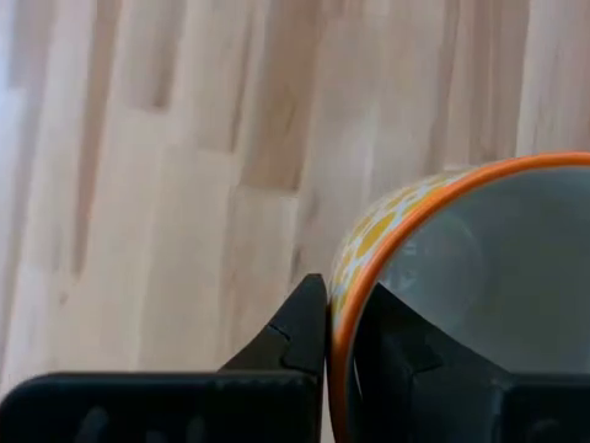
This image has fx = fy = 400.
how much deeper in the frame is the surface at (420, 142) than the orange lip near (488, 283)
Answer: It's 0.099 m deeper.
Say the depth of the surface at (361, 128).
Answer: About 0.254 m from the camera.
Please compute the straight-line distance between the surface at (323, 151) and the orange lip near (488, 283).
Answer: I'd say 0.136 m.
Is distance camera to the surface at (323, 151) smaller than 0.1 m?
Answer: nope
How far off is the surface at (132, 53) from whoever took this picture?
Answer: Roughly 0.267 m from the viewpoint.
